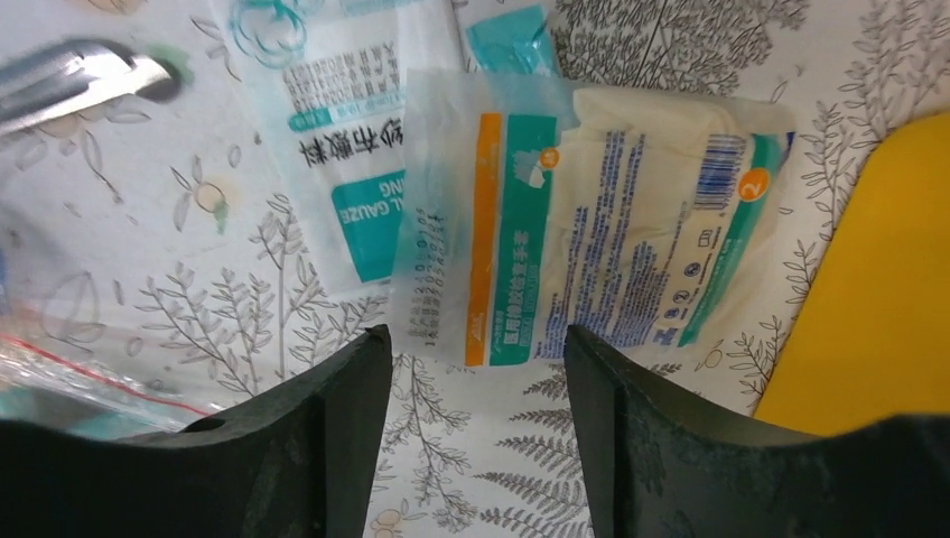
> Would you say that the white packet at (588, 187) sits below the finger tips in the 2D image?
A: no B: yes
A
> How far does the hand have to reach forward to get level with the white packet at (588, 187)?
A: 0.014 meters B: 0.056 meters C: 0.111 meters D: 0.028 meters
D
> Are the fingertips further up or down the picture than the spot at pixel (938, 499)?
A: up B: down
A
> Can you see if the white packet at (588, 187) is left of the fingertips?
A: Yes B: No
B
